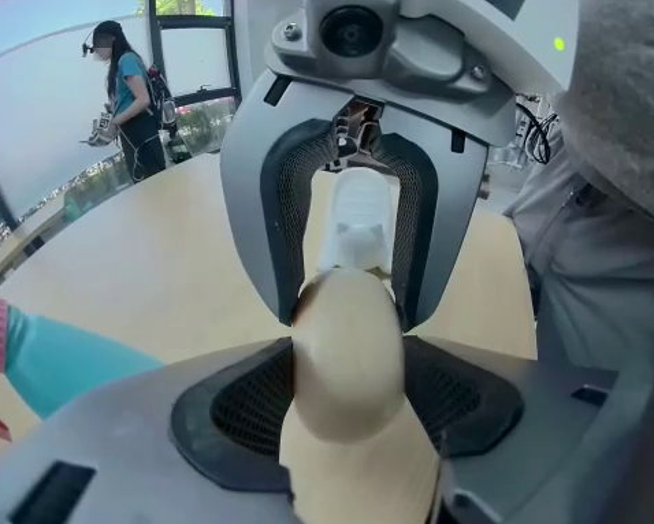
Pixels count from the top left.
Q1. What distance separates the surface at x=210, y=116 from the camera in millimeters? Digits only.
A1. 1830

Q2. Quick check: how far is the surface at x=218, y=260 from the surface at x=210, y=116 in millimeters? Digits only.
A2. 2524

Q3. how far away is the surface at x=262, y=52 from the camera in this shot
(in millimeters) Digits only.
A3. 1454

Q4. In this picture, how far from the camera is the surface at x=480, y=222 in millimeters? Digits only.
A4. 290

